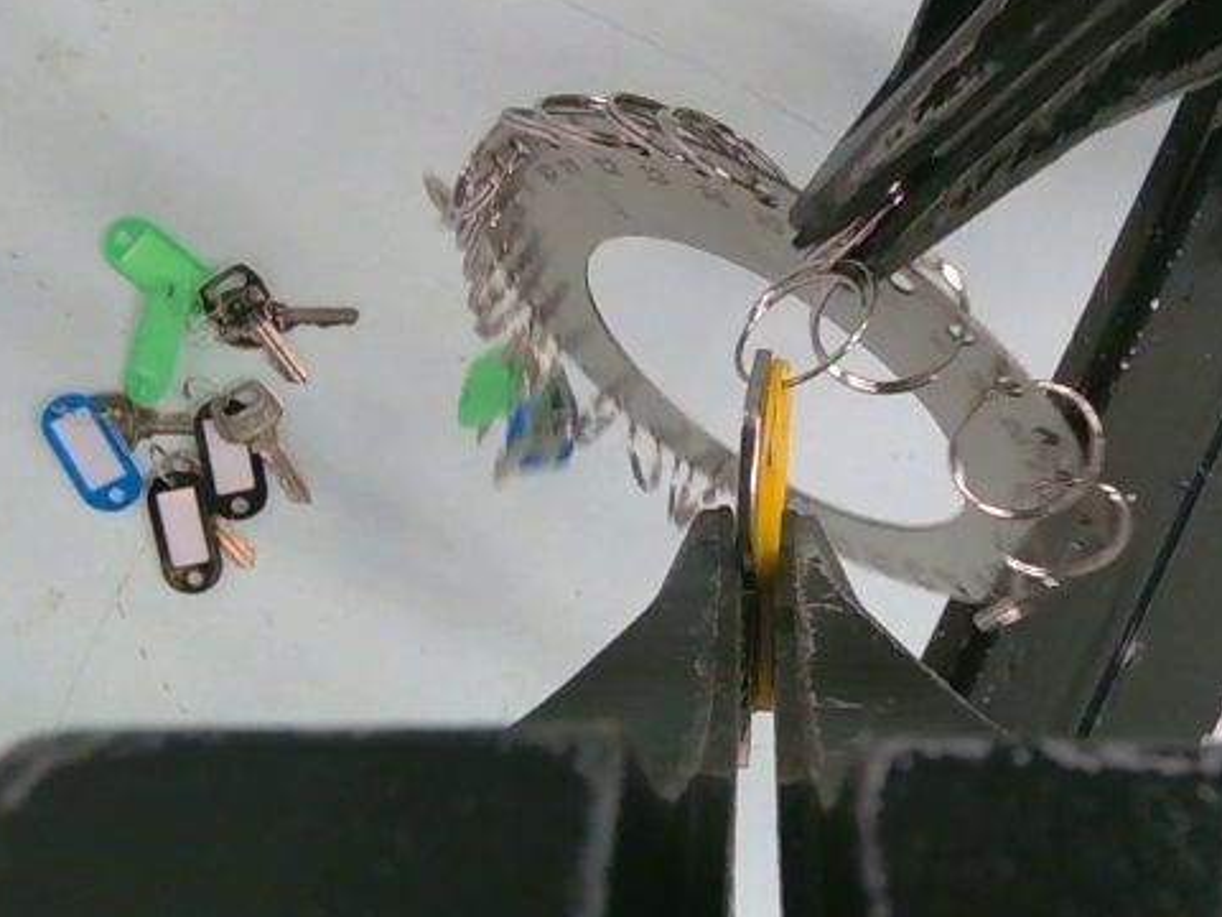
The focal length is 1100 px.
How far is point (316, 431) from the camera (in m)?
0.442
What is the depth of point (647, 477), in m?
0.465
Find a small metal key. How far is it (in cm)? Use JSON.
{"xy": [245, 408], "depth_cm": 43.4}
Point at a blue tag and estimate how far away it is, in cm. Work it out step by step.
Location: (87, 444)
Endpoints: (59, 397), (125, 508)
Size in the image = √((125 - 59)² + (508 - 397)²) = 129 px
Real size ≈ 5.0 cm
Depth = focal length × real size / size in the image = 1100 × 5.0 / 129 = 42.6 cm
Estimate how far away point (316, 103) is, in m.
0.445
